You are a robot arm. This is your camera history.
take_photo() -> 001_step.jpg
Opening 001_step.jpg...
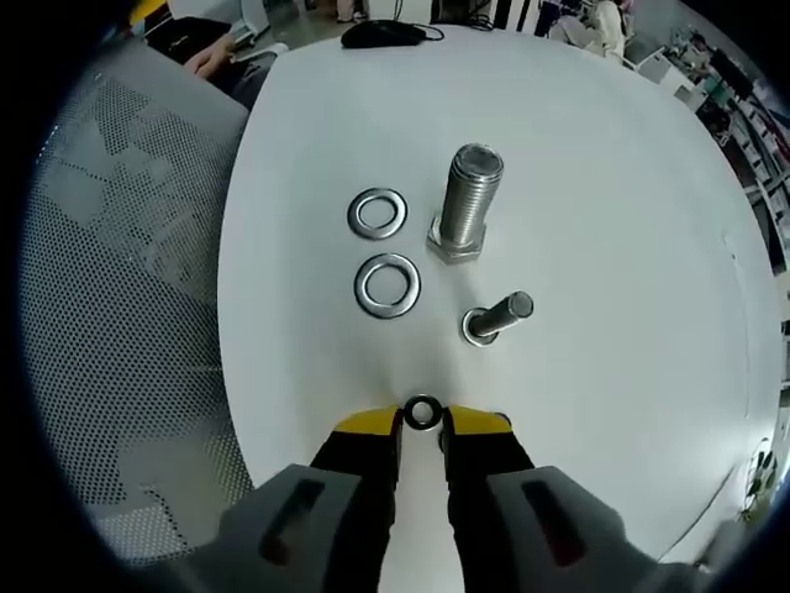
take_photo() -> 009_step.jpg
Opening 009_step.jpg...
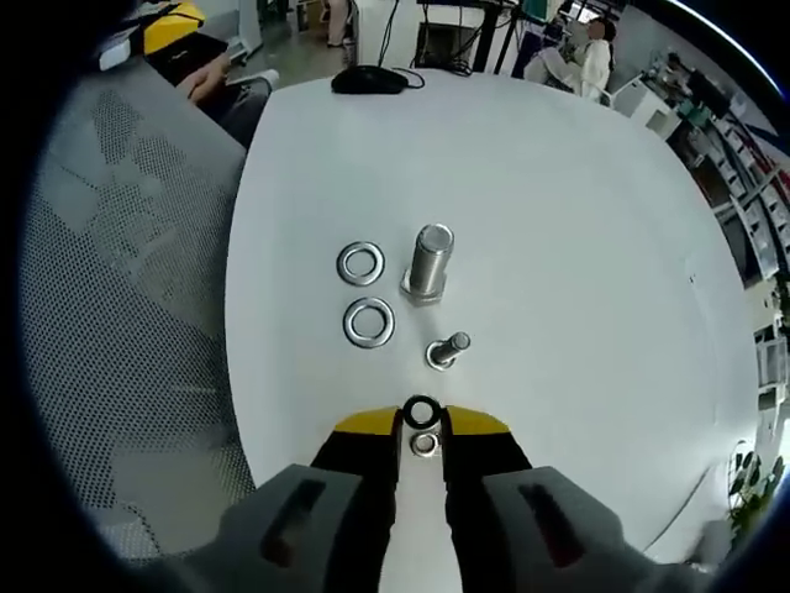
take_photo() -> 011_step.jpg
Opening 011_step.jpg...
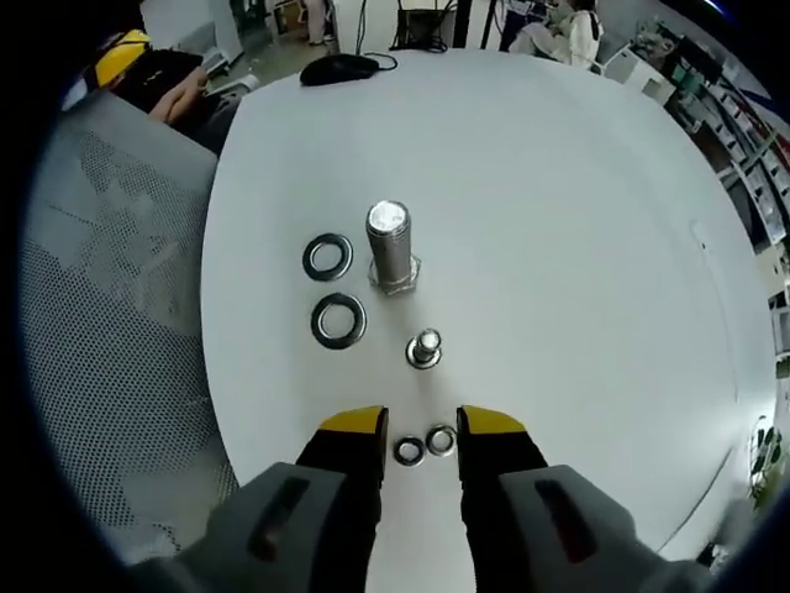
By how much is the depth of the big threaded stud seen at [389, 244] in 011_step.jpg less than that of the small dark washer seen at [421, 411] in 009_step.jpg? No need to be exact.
5cm
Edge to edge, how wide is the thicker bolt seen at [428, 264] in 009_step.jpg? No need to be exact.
2cm
